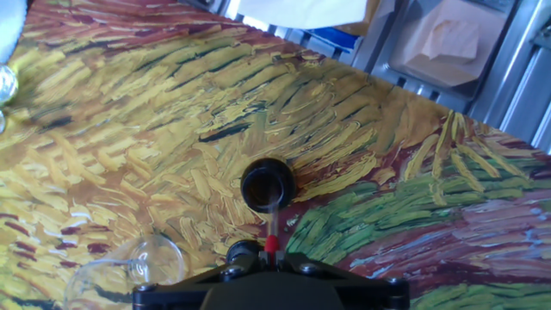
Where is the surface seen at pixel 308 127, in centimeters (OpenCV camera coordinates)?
(3.5, -2.7, 44.6)

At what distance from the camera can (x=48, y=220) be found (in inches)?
18.33

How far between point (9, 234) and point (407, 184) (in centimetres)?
47.4

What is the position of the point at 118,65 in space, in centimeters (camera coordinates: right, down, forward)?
(-18.6, -10.0, 45.5)

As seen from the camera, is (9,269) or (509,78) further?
(9,269)

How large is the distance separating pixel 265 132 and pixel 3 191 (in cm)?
32.4

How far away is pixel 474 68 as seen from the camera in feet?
1.18

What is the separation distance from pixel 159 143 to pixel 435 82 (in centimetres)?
31.8

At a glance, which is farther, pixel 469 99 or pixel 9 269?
pixel 9 269

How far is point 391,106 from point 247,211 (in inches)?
8.03

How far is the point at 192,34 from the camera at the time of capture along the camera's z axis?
1.475ft

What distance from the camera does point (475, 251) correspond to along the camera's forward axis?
44.0 cm

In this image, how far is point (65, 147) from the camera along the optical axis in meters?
0.46

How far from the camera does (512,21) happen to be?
43.3cm

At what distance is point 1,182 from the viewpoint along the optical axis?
1.534ft

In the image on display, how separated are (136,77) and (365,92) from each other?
265 mm

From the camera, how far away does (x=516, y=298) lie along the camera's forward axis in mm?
438

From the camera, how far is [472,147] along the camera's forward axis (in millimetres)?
437

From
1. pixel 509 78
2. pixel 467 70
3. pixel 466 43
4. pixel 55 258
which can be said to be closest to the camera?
pixel 466 43

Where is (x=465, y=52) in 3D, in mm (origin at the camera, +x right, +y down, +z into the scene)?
(159, -84, 333)

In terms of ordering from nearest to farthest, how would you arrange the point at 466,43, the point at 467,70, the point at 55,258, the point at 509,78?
the point at 466,43
the point at 467,70
the point at 509,78
the point at 55,258

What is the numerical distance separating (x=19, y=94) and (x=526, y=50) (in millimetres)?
584

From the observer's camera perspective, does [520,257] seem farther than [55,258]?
No
